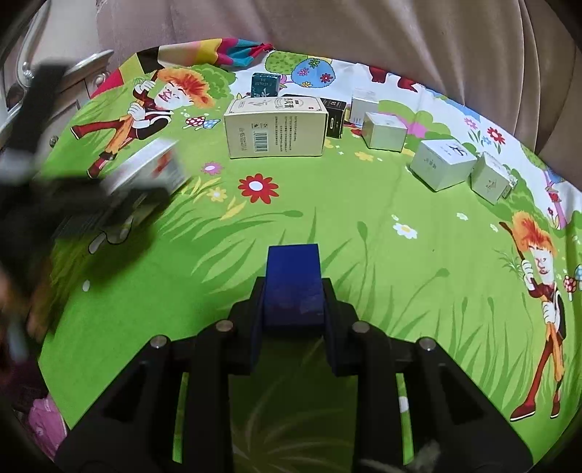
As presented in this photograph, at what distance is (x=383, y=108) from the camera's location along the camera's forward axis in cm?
33.2

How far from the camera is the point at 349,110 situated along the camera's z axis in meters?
0.321

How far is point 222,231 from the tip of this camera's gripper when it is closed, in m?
0.069

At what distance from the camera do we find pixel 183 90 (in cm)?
30.7

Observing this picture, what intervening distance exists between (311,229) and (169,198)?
0.130 meters

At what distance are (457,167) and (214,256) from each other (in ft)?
0.770

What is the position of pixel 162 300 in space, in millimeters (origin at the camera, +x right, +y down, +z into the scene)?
(-84, 47, 120)

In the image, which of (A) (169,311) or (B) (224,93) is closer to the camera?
(A) (169,311)

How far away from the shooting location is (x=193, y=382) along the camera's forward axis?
4.8 centimetres

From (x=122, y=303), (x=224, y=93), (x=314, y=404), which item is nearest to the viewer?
(x=314, y=404)

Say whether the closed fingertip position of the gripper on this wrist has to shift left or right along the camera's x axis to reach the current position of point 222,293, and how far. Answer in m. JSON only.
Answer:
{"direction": "left", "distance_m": 0.044}

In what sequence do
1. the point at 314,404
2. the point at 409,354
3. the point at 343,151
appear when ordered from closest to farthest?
the point at 409,354
the point at 314,404
the point at 343,151

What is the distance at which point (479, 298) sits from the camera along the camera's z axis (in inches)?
4.64

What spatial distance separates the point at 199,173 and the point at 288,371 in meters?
0.189

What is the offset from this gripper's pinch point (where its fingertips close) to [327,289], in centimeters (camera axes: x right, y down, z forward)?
(1.5, -0.6, -2.5)

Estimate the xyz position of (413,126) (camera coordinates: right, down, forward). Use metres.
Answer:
(0.191, -0.161, 0.296)

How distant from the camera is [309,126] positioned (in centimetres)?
19.7

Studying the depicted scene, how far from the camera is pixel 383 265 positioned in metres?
0.140

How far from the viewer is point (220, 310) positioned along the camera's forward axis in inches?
4.70

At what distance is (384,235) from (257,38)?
558 millimetres

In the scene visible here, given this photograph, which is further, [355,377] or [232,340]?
[355,377]

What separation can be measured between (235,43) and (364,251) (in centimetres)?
50.6

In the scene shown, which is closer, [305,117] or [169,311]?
[169,311]

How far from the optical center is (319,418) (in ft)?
0.264

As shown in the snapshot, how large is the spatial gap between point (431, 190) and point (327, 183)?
4.36 inches

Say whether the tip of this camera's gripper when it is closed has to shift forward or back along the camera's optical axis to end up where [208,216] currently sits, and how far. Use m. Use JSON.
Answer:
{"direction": "forward", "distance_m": 0.037}

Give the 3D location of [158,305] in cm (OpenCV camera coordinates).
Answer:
(-8.6, 5.0, 11.7)
